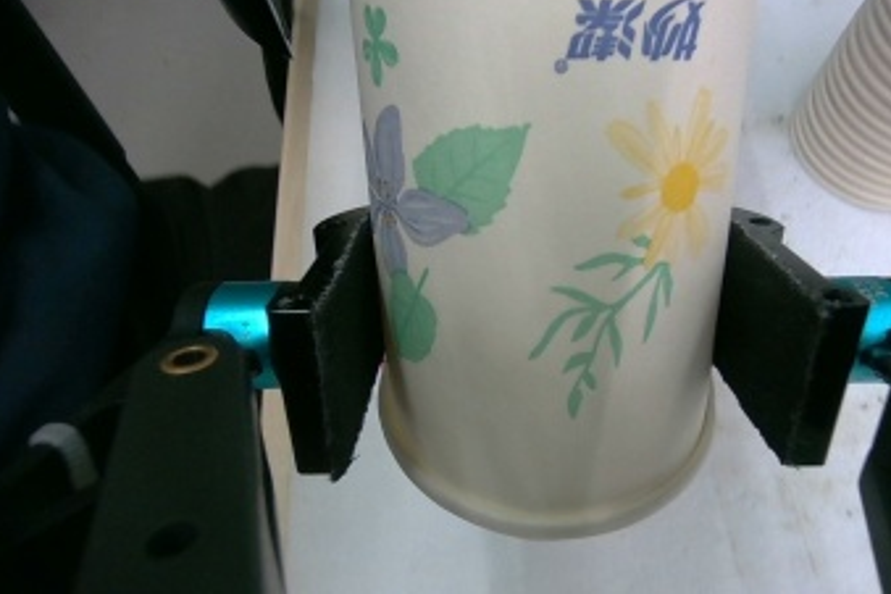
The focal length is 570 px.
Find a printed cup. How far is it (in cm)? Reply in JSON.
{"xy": [553, 74], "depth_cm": 6.9}
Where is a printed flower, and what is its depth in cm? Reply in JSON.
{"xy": [408, 208], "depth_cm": 8.2}
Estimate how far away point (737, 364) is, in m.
0.10
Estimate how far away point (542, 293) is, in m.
0.08
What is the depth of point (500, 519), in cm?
9.6
